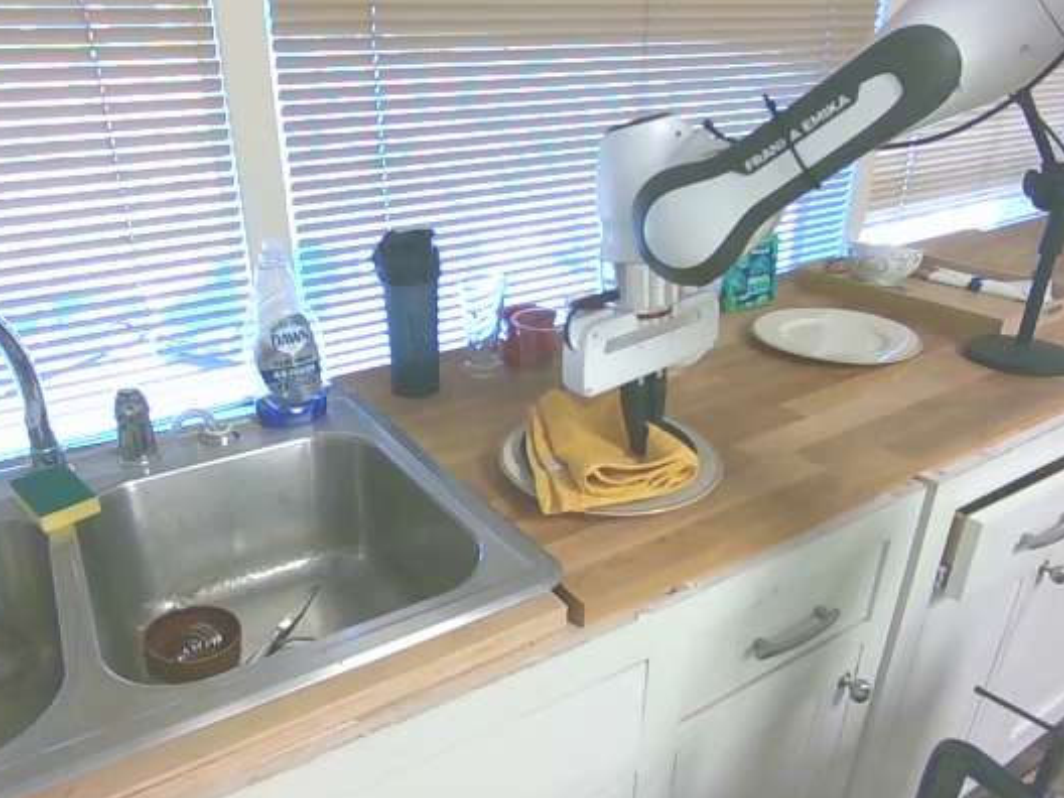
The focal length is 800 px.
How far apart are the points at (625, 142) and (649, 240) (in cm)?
12.9
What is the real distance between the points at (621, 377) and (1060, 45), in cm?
42.6
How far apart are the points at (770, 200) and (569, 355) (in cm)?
25.2
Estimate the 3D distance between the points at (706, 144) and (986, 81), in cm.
22.1
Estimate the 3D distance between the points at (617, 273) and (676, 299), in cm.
6.5
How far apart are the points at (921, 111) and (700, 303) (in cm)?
31.9
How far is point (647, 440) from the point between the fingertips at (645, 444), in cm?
1.7
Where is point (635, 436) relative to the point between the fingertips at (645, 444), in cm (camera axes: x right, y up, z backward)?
-1.3, 0.9, 0.7
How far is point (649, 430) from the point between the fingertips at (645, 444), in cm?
2.5
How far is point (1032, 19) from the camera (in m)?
0.527
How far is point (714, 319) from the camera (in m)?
0.872
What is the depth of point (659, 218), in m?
0.653
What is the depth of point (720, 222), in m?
0.633
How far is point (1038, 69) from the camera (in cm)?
55.4
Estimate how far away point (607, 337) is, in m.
0.798
